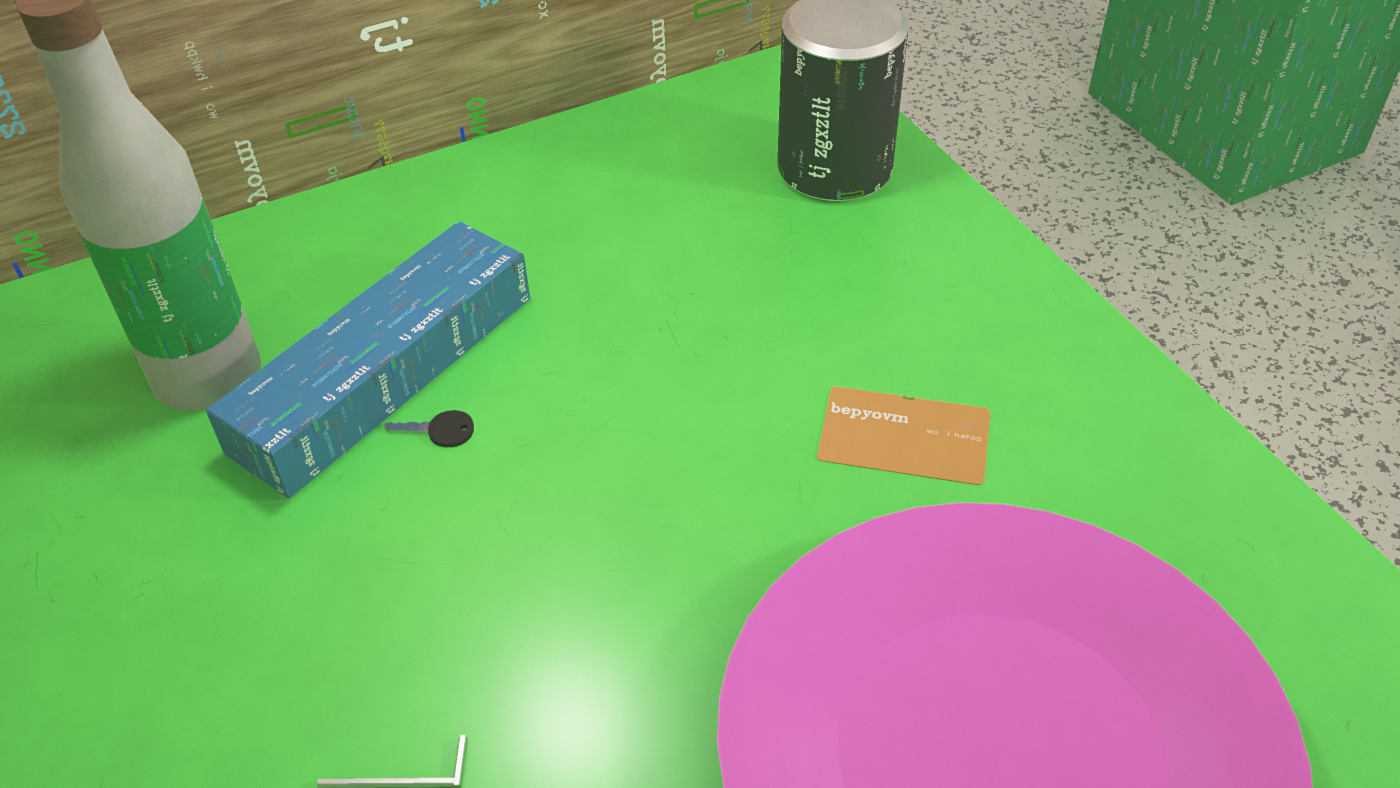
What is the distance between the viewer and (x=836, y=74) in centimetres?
76.3

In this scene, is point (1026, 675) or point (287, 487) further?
point (287, 487)

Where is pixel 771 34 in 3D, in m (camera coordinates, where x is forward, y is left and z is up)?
(0.949, -0.051, 0.257)

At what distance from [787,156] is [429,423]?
0.930 feet

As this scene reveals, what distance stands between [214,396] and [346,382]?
88mm

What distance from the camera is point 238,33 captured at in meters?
0.763

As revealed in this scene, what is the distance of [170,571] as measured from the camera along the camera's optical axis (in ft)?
2.127

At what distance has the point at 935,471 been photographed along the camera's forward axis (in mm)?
683

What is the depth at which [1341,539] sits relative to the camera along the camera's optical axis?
0.650 meters

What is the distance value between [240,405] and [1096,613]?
43.1cm

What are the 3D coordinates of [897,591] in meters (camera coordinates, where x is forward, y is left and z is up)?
(0.622, -0.092, -0.092)

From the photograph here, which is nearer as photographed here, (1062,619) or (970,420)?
(1062,619)

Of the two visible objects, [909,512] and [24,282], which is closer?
[909,512]

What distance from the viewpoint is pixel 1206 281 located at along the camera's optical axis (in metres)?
1.919

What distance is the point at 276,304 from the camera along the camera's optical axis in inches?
30.65

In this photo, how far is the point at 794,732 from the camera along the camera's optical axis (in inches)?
22.52

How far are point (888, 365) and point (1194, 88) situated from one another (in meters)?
1.498
